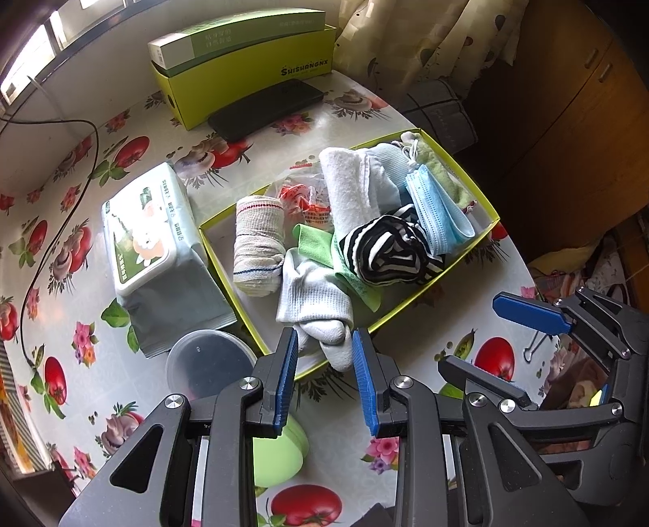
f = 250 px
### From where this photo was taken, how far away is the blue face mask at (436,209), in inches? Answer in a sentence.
Looking through the camera, the blue face mask at (436,209) is about 8.0 inches away.

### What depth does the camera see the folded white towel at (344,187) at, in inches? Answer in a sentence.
In this image, the depth of the folded white towel at (344,187) is roughly 7.6 inches.

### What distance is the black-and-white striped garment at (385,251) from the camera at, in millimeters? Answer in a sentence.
The black-and-white striped garment at (385,251) sits 176 millimeters from the camera.

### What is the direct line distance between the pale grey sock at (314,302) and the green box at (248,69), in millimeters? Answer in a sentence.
The distance separating the pale grey sock at (314,302) and the green box at (248,69) is roughly 334 millimeters.

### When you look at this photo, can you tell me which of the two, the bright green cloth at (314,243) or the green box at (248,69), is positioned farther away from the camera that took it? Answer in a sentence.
Of the bright green cloth at (314,243) and the green box at (248,69), the camera is farther from the green box.

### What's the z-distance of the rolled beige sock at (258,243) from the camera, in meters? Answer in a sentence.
In camera coordinates, the rolled beige sock at (258,243) has a depth of 0.186 meters.

